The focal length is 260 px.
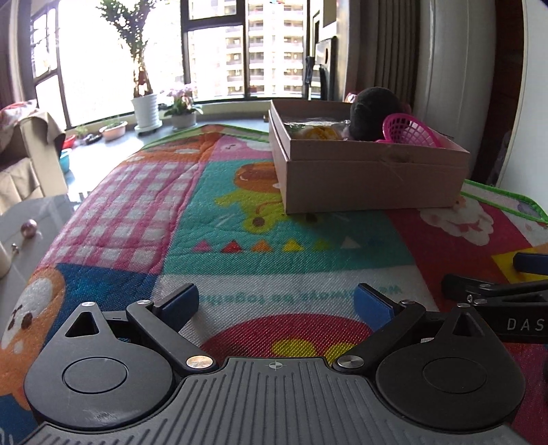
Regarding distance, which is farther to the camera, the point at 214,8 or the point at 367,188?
the point at 214,8

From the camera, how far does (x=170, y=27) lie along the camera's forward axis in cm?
203.8

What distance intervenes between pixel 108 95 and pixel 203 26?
4.835 ft

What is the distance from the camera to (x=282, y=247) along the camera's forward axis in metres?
0.194

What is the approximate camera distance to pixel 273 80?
2562mm

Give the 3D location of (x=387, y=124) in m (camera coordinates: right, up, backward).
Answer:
(0.124, 0.112, -0.248)

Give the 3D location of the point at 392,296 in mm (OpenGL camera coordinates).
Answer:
(78, -48, -154)

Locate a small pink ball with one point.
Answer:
(29, 228)

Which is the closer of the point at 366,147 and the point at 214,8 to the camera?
the point at 366,147

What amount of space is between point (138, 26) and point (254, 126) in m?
1.804

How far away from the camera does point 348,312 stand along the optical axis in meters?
0.146

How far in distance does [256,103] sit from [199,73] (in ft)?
2.545

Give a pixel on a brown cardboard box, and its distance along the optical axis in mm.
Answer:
[373, 181], 211 mm

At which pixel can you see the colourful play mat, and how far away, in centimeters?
(240, 240), 20.1 centimeters

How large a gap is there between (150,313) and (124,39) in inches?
120.43

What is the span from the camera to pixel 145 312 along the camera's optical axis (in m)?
0.083

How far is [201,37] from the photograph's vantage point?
2185mm

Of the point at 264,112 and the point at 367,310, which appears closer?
the point at 367,310

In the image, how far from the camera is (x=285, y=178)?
0.694 ft

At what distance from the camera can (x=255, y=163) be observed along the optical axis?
31.8cm

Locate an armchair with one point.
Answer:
[27,154]
